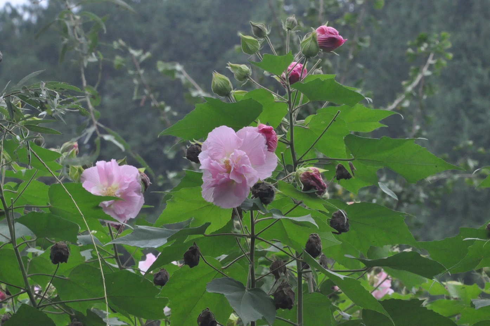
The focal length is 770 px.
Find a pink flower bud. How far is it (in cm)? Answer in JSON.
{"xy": [329, 38], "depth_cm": 94.2}
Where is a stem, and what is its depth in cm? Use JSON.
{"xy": [320, 135], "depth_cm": 89.9}
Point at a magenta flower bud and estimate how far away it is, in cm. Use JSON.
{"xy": [312, 180], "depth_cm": 82.3}
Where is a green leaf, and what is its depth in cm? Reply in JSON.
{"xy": [397, 156], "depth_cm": 90.2}
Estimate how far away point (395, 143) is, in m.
0.889
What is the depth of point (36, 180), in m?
0.940
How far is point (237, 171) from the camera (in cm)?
80.1
